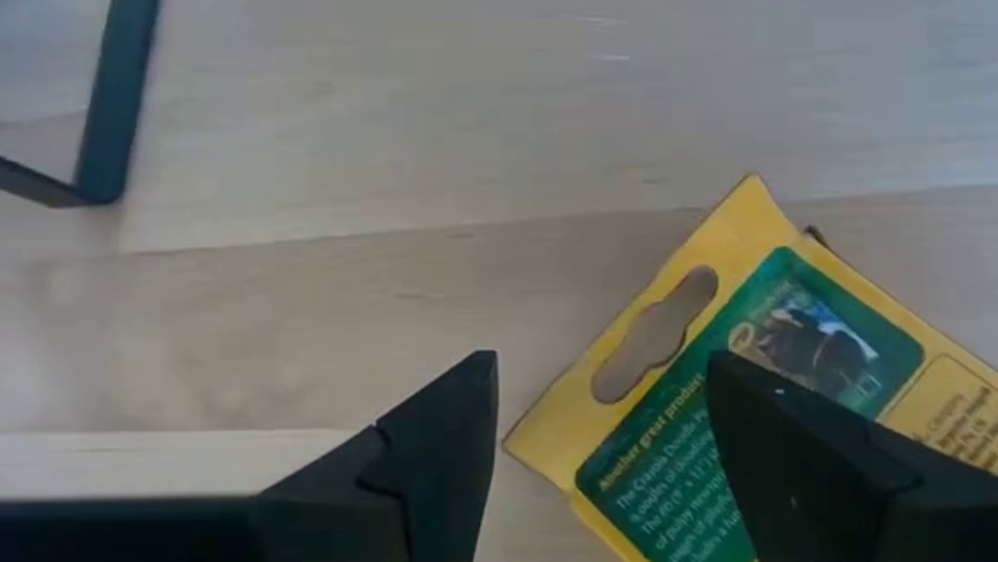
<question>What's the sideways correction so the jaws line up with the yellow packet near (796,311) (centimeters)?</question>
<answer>Right 3.5 cm.</answer>
